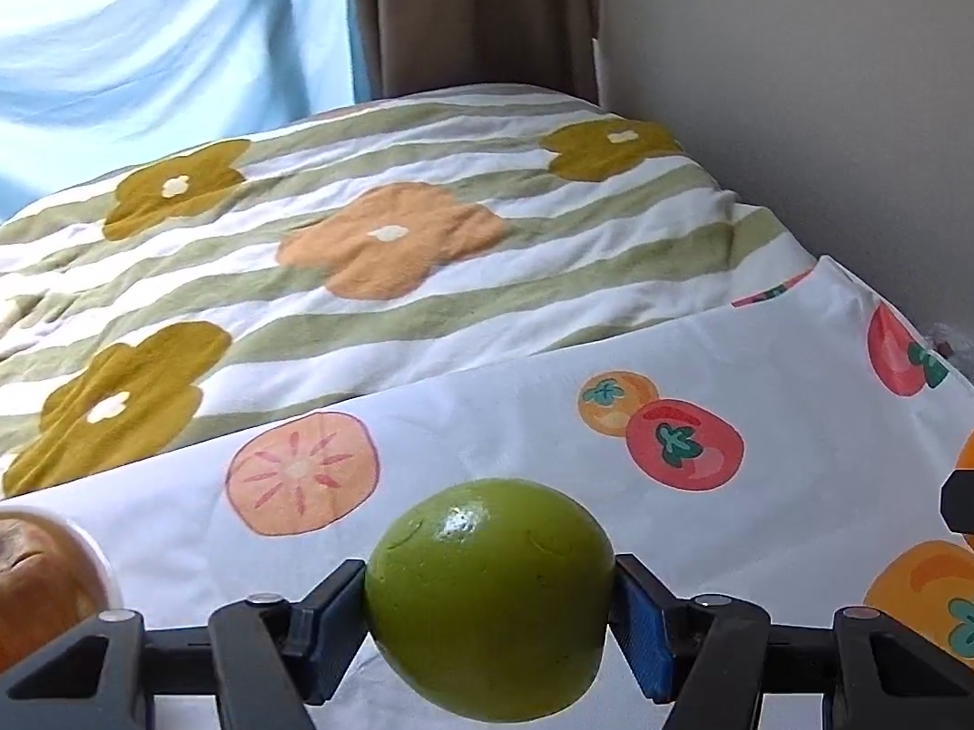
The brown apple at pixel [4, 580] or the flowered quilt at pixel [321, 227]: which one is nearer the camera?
The brown apple

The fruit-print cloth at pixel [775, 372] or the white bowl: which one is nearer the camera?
The white bowl

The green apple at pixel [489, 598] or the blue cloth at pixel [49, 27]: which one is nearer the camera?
The green apple

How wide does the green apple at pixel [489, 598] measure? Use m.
0.049 m

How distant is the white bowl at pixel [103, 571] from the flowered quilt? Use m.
0.704 m

